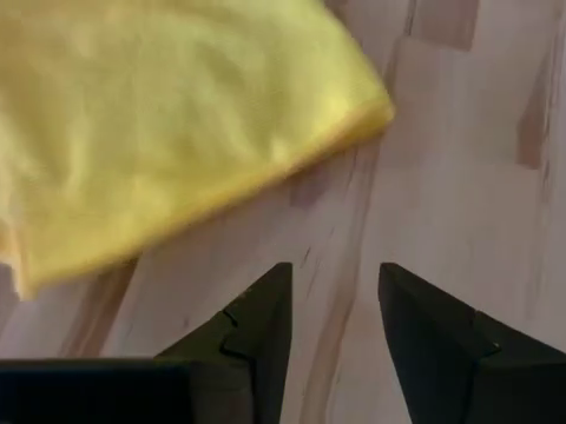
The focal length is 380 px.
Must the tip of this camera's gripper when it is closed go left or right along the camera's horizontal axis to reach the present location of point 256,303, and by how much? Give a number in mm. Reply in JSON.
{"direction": "left", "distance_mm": 22}

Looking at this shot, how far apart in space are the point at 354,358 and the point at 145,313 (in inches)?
3.65

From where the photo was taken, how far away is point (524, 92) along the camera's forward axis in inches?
7.94

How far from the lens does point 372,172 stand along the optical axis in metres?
0.188

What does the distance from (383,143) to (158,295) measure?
13.1 centimetres

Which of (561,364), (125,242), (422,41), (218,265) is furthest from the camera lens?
(422,41)

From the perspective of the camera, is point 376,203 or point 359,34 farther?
point 359,34

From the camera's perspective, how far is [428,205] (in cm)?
18.2

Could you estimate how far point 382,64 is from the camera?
0.209 m

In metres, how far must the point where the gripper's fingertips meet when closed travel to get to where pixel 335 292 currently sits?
0.065

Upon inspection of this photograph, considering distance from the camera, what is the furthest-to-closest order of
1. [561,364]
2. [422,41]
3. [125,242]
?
1. [422,41]
2. [125,242]
3. [561,364]

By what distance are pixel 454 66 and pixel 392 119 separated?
0.054m

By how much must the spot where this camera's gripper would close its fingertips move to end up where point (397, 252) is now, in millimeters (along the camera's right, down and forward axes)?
(37, -1, 67)

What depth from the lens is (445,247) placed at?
176mm

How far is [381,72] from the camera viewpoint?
0.207 metres

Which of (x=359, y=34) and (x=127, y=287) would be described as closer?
(x=127, y=287)

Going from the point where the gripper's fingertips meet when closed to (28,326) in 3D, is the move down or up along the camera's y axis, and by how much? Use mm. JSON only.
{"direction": "down", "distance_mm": 30}

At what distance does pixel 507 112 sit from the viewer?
0.649 ft

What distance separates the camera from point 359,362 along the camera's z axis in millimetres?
161

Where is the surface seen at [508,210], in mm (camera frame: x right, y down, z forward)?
(111, -1, 181)

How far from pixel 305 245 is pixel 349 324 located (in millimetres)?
40

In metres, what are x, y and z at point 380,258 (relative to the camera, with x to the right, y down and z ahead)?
(0.045, 0.022, 0.175)

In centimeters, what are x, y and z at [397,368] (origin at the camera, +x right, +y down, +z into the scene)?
(2.8, 3.7, 8.9)

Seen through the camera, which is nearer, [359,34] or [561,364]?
[561,364]

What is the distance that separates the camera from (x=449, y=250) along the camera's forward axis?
17.5cm

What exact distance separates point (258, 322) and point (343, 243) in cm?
11.3

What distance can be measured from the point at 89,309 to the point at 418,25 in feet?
0.745
